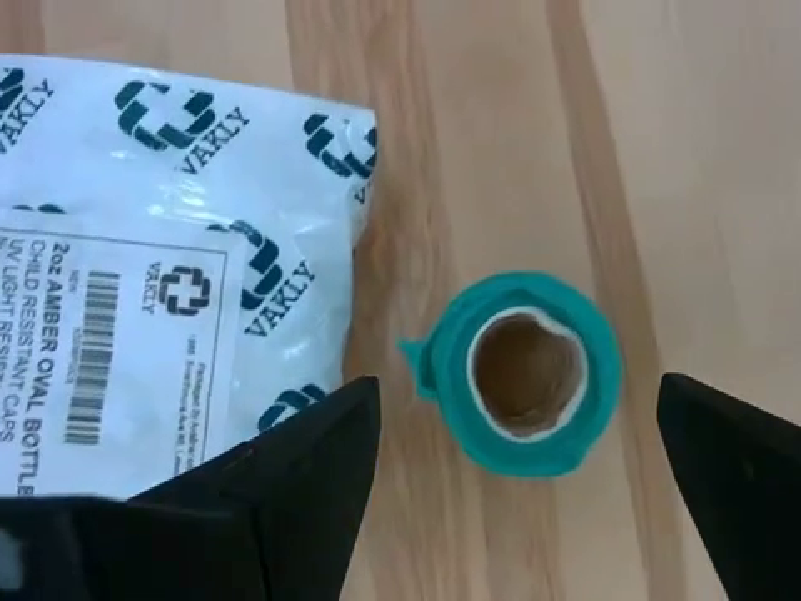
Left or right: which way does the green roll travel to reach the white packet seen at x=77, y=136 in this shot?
left
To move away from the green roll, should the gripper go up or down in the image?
down
